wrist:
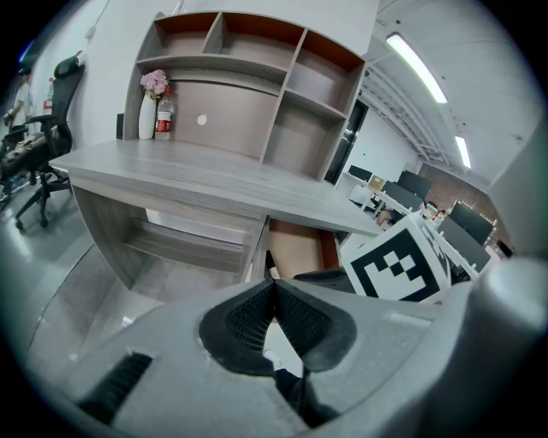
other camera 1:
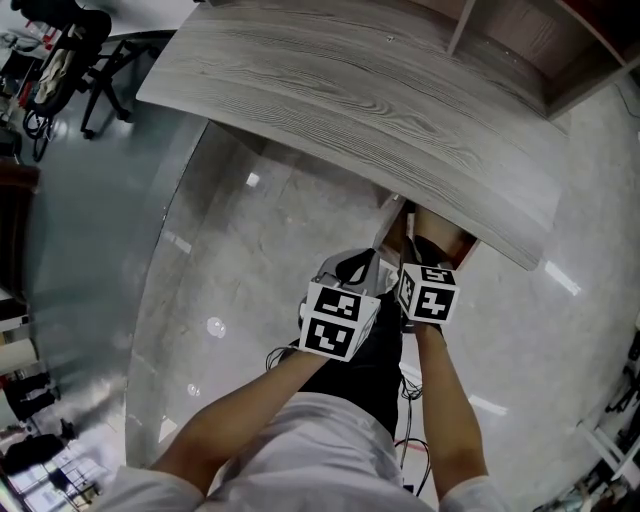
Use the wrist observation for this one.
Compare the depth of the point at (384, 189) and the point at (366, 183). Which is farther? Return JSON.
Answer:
{"estimate": "point at (366, 183)"}
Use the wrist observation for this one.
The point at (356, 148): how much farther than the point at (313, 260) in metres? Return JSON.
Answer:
{"estimate_m": 2.60}
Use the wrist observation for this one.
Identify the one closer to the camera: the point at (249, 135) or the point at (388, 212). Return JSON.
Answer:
{"estimate": "point at (249, 135)"}
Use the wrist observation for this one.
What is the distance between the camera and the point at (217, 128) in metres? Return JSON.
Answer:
{"estimate_m": 0.46}
